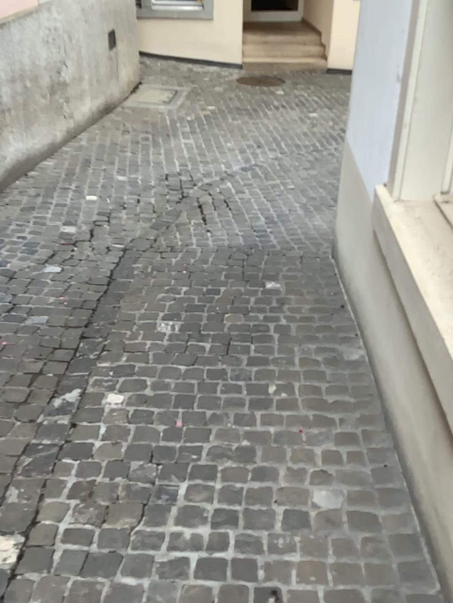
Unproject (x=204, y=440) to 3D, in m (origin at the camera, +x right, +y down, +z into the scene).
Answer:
(-0.08, 0.50, 2.56)

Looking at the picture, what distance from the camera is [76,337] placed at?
10.7ft

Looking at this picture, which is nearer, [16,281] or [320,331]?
[320,331]

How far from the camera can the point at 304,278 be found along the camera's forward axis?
3.84 metres

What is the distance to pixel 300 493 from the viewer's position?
229 cm

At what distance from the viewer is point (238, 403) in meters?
2.77

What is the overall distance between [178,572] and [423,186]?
1567 millimetres

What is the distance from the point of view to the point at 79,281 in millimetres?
3807

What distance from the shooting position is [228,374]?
2.97 m

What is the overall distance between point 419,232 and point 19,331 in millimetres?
1900

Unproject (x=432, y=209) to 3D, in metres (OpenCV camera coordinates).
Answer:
(0.73, -0.33, 2.47)

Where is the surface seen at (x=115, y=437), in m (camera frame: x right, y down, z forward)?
(-0.40, 0.49, 2.58)

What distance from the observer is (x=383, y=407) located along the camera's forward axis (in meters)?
2.68

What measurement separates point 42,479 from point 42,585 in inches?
17.6

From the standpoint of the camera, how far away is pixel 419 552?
2036 mm

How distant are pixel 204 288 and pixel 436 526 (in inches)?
80.6

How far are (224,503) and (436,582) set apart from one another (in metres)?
0.67

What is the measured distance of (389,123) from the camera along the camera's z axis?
2.68m

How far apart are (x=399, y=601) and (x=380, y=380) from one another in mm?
949
